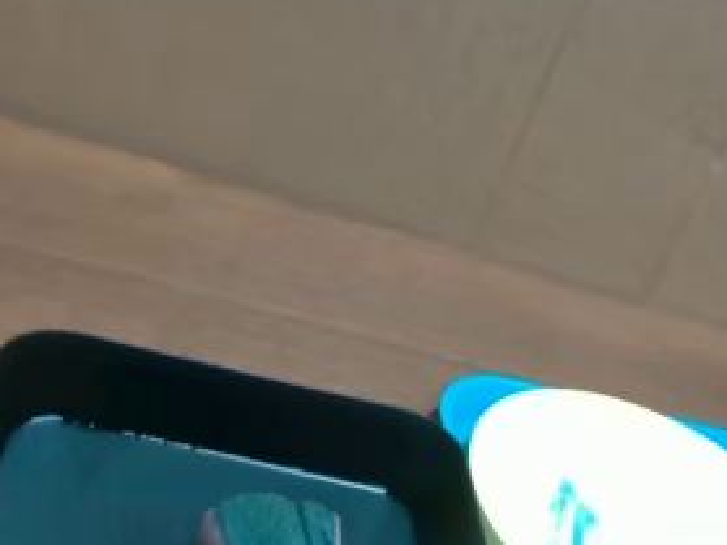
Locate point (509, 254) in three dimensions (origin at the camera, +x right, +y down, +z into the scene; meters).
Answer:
(0.110, -0.013, 0.648)

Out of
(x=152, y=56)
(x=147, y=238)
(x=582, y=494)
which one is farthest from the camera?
(x=152, y=56)

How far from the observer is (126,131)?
0.597 meters

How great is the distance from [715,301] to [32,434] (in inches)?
21.17

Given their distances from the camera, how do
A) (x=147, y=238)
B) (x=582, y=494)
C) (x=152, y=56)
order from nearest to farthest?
(x=582, y=494) < (x=147, y=238) < (x=152, y=56)

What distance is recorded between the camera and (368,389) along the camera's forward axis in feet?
1.433

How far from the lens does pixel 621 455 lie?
0.438 metres

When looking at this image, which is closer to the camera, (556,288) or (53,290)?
(53,290)

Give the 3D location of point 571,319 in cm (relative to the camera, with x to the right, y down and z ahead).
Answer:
(14.4, 3.3, 59.3)

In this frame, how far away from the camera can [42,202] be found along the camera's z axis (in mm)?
495

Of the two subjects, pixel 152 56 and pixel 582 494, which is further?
pixel 152 56

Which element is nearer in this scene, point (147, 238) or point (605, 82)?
point (147, 238)

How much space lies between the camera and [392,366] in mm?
465

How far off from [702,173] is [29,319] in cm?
47.4

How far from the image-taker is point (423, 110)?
59.8 centimetres

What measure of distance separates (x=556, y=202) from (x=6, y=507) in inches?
17.85

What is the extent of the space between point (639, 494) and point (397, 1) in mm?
342

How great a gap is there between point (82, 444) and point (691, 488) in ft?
0.987

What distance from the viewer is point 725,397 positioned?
566mm

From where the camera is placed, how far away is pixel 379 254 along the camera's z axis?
0.583 metres

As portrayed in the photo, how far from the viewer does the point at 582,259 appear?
25.71 inches

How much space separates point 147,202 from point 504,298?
24.7cm

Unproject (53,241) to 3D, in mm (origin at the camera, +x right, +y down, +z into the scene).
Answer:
(-171, -17, 462)
